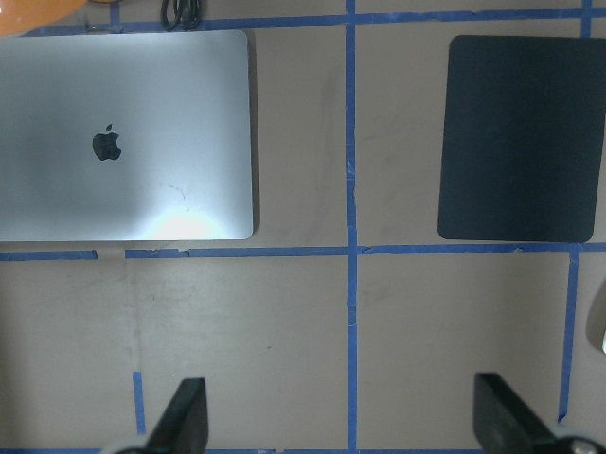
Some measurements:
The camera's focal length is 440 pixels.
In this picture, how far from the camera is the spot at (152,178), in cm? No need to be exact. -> Looks like 47 cm.
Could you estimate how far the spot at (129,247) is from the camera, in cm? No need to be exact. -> Depth: 48 cm.
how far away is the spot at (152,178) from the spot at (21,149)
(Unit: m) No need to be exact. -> They're about 0.14 m apart.
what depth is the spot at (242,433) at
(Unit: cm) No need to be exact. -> Looks like 51 cm.
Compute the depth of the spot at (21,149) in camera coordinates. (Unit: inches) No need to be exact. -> I'd estimate 18 in.
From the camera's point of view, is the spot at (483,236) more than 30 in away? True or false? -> false
